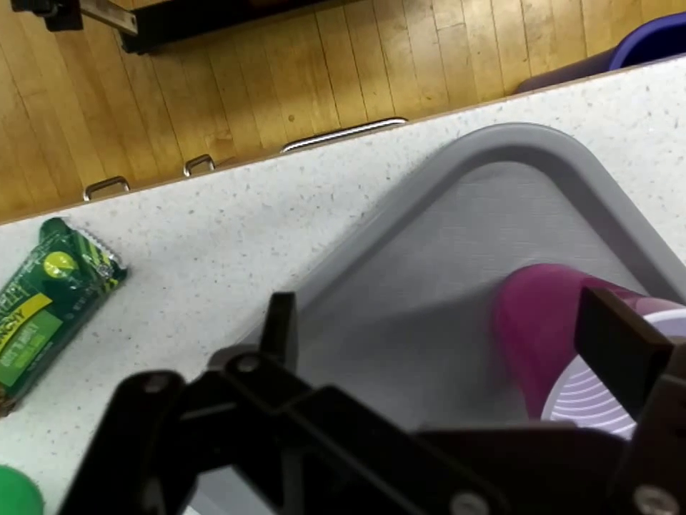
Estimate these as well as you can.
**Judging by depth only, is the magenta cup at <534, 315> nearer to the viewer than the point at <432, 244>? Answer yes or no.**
yes

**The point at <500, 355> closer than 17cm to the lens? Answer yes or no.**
no

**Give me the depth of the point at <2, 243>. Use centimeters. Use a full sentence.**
In this image, the depth of the point at <2, 243> is roughly 29.1cm.

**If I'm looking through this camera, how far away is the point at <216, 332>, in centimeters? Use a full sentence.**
The distance from the camera to the point at <216, 332> is 30.7cm.

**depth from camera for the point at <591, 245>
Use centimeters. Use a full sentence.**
The distance from the camera to the point at <591, 245> is 29.1cm.

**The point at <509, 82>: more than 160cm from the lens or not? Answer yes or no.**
no

